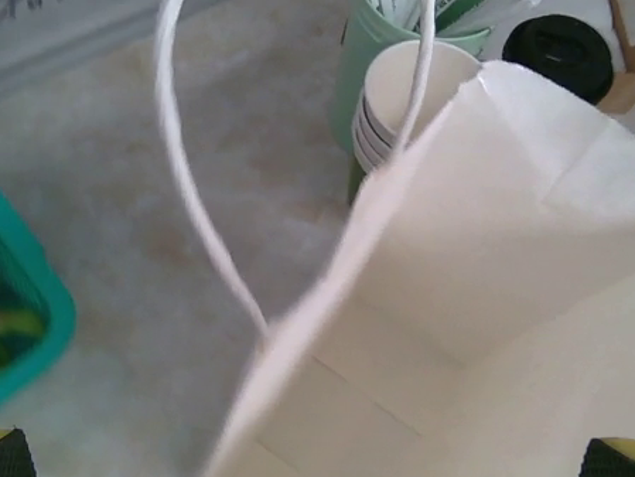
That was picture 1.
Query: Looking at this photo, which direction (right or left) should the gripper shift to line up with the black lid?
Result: right
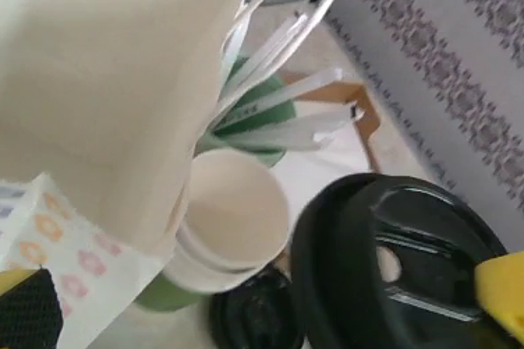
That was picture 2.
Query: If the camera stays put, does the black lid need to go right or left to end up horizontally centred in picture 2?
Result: left
